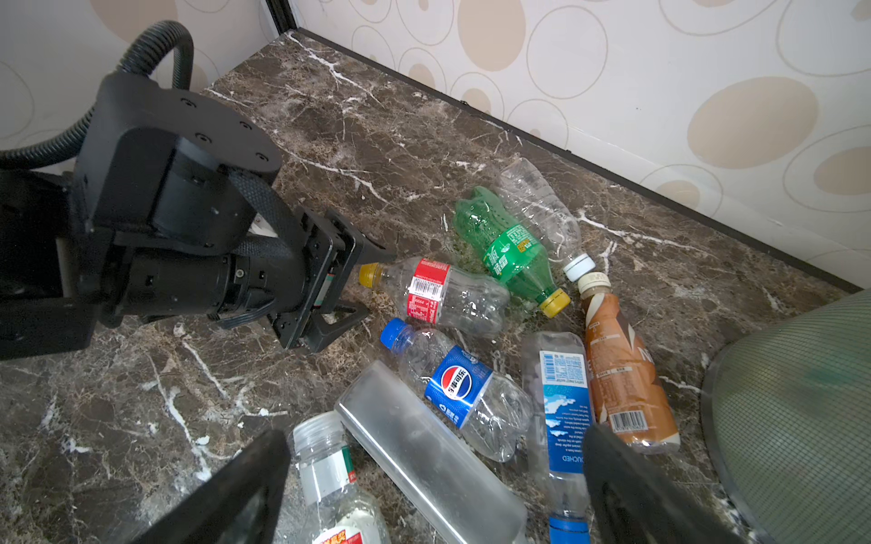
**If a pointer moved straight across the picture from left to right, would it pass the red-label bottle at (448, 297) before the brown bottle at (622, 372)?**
yes

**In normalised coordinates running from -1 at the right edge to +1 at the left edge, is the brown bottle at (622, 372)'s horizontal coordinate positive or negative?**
negative

